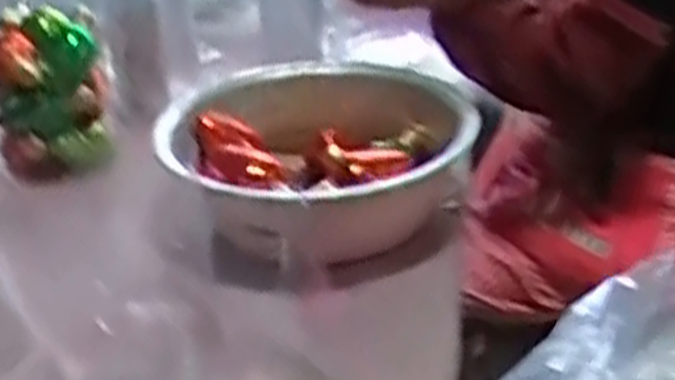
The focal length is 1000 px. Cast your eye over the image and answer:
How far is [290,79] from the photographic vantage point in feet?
3.415

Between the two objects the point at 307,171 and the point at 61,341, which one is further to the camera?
the point at 307,171

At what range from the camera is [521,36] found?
922 millimetres

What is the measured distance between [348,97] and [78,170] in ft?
0.955

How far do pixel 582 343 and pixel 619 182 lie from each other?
0.514 metres

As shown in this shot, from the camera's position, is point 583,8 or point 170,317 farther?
point 583,8

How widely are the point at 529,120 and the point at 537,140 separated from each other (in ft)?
0.088

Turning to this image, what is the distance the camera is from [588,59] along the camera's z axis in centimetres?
91.7

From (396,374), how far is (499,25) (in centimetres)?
37.3

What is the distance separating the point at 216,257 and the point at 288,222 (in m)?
0.069

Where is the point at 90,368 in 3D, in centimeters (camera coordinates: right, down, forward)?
(-18.9, 13.7, 76.8)

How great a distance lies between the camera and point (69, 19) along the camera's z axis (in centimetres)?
102.1

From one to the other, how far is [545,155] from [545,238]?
106 mm

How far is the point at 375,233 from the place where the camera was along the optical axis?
83.6 centimetres

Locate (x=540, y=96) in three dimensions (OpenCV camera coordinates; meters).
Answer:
(0.195, -0.090, 0.954)

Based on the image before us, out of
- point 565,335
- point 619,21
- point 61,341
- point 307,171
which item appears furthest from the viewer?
point 307,171

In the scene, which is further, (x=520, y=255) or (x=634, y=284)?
(x=520, y=255)

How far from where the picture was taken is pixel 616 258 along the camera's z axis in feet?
3.387

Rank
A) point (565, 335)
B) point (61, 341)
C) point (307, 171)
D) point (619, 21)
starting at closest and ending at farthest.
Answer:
point (565, 335), point (61, 341), point (619, 21), point (307, 171)

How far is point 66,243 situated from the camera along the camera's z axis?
2.555 feet

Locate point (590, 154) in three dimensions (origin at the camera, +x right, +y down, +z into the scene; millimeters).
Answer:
(268, -38, 1051)

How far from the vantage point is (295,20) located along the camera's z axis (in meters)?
1.191

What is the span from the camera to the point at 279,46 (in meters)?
1.224
